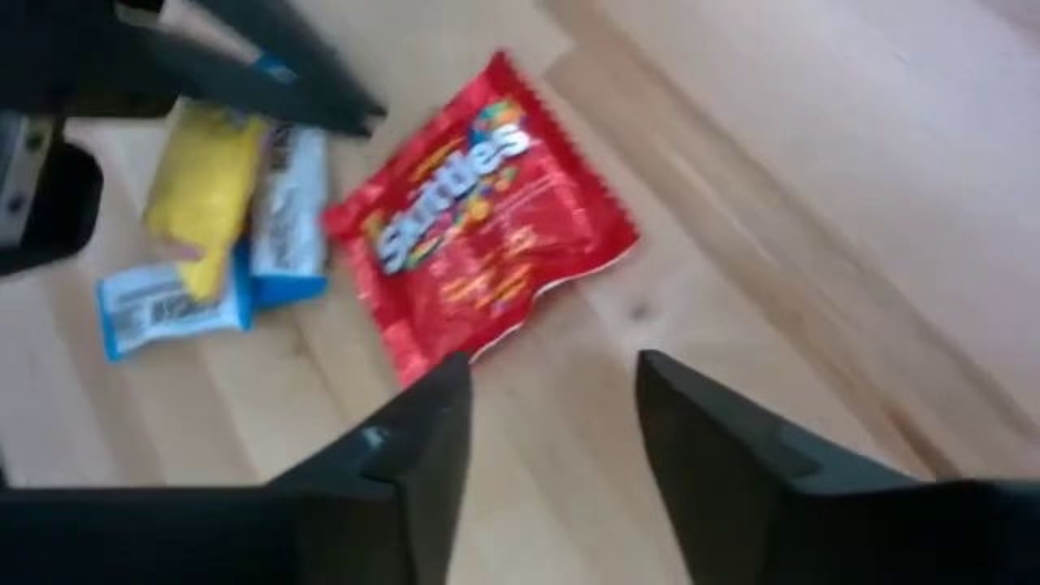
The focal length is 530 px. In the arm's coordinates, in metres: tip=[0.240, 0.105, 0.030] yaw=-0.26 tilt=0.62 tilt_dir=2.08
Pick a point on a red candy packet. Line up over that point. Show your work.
Red candy packet: pixel (480, 221)
Spot straight below the gripper: (618, 367)
Offset right in the picture ≈ -0.038 m
Offset up in the picture ≈ 0.041 m
Picture right, in the arm's axes = (cos(yaw), sin(yaw)) = (cos(-0.26), sin(-0.26)) = (0.966, -0.257)
Picture up, in the arm's axes = (-sin(yaw), cos(yaw)) = (0.257, 0.966)
Move = offset right × picture right + offset up × picture up = -0.038 × (0.966, -0.257) + 0.041 × (0.257, 0.966) = (-0.026, 0.049) m
New position = tip + move = (0.240, 0.105) + (-0.026, 0.049) = (0.214, 0.154) m
Distance to move = √((-0.026)² + 0.049²) = 0.055 m
Lined up to begin with (within 0.02 m)? 0.055 ≥ 0.02, so no
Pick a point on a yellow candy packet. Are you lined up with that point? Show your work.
Yellow candy packet: pixel (202, 195)
Spot straight below the gripper: (618, 367)
Offset right in the picture ≈ -0.125 m
Offset up in the picture ≈ 0.053 m
Picture right, in the arm's axes = (cos(yaw), sin(yaw)) = (cos(-0.26), sin(-0.26)) = (0.966, -0.257)
Picture up, in the arm's axes = (-sin(yaw), cos(yaw)) = (0.257, 0.966)
Move = offset right × picture right + offset up × picture up = -0.125 × (0.966, -0.257) + 0.053 × (0.257, 0.966) = (-0.107, 0.083) m
New position = tip + move = (0.240, 0.105) + (-0.107, 0.083) = (0.133, 0.188) m
Distance to move = √((-0.107)² + 0.083²) = 0.135 m
Lined up (within 0.02 m)? 0.135 ≥ 0.02, so no
